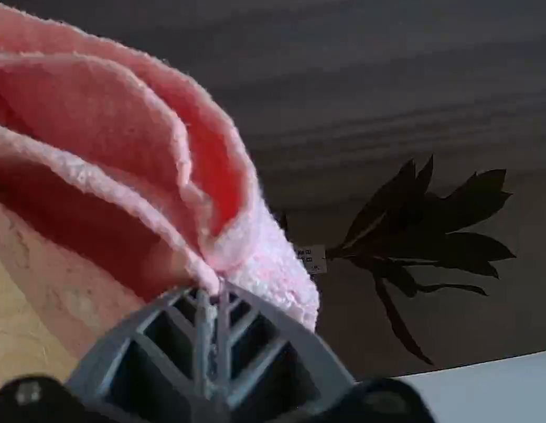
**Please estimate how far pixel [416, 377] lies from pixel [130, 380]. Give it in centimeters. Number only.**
89.8

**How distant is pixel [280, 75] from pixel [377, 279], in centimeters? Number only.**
60.0

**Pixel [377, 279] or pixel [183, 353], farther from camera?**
pixel [377, 279]

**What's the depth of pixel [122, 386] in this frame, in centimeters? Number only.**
9.1

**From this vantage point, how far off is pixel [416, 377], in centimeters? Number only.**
91.0

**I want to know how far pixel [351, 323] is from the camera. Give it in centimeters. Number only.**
137.1

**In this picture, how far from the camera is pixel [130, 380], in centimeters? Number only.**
9.5

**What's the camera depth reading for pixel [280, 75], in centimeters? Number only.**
115.5

